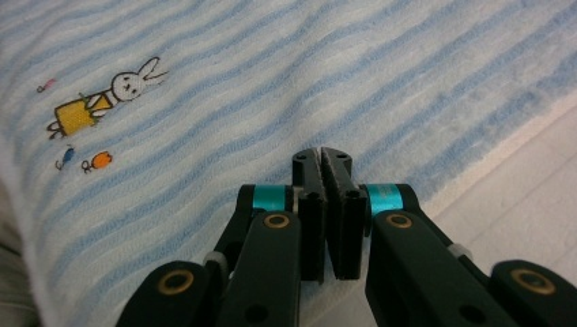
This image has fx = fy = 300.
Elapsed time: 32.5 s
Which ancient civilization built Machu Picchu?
The Inca

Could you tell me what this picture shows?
A black gripper with teal bands is held over a blue and white striped towel decorated with a small embroidered rabbit.

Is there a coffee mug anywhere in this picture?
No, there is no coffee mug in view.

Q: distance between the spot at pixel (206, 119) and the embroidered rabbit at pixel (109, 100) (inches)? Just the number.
2.1

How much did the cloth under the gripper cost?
The photo can't tell us that.

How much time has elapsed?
32.5 s

